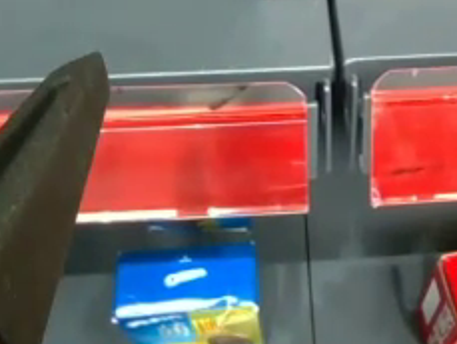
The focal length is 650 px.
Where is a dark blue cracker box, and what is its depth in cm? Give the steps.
Position in the image: (188, 309)
Endpoints: (113, 310), (257, 298)
Size in the image = √((257 - 113)² + (310 - 298)²) = 144 px
Real size ≈ 9.4 cm
Depth = focal length · real size / size in the image = 650 · 9.4 / 144 = 42.4 cm
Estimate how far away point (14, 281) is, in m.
0.085
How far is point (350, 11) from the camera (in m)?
0.210
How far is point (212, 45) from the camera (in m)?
0.203
